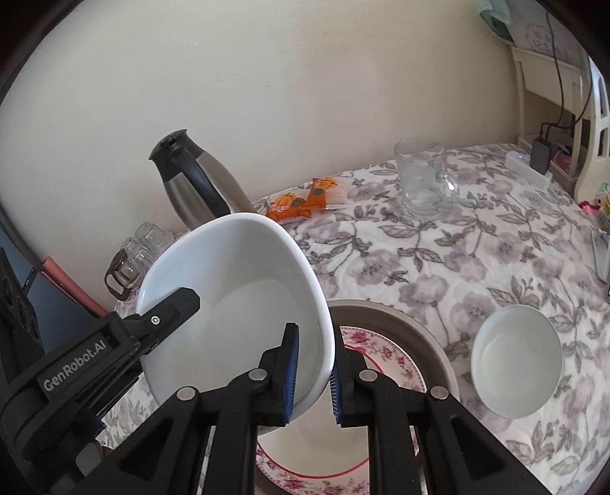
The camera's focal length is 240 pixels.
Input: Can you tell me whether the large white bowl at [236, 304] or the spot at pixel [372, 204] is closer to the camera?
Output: large white bowl at [236, 304]
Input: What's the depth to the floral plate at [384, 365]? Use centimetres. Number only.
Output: 21
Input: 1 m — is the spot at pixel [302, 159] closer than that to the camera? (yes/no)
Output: yes
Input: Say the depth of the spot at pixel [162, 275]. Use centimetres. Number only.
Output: 12
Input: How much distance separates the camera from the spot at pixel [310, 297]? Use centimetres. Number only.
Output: 10
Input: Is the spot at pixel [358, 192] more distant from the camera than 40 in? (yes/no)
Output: no
